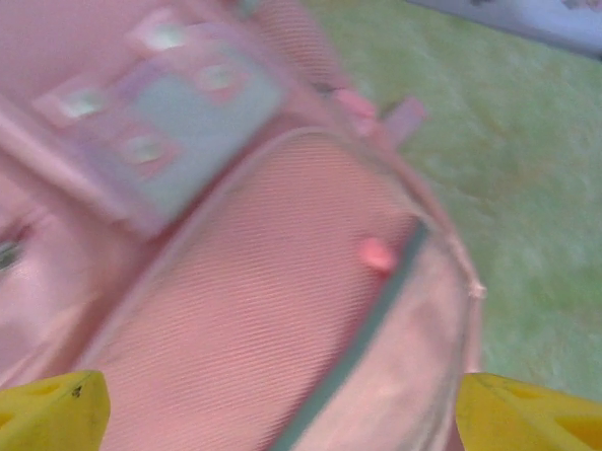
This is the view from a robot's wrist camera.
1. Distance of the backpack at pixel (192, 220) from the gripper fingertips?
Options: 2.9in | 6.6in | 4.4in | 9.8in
4.4in
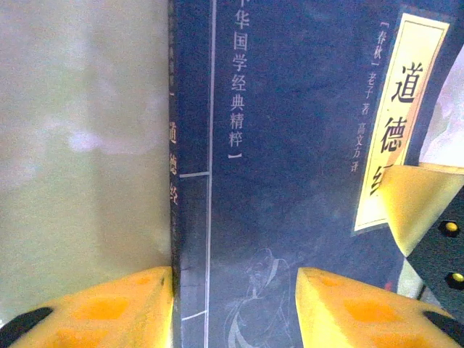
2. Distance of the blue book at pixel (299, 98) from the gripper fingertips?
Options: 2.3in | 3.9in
2.3in
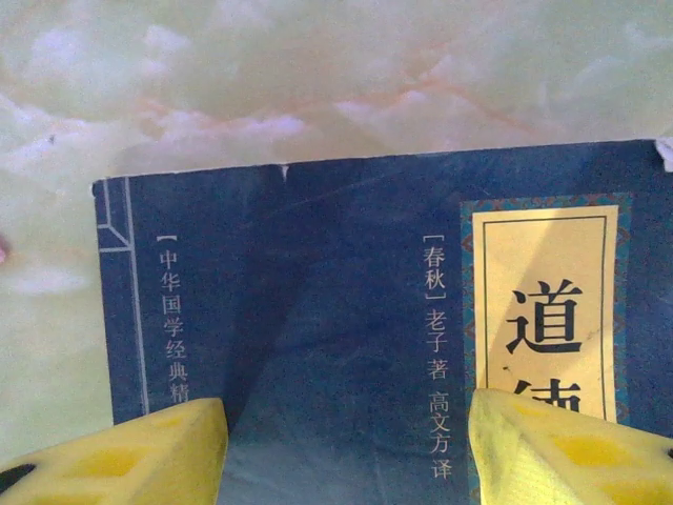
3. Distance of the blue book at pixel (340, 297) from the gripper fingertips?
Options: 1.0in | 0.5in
1.0in
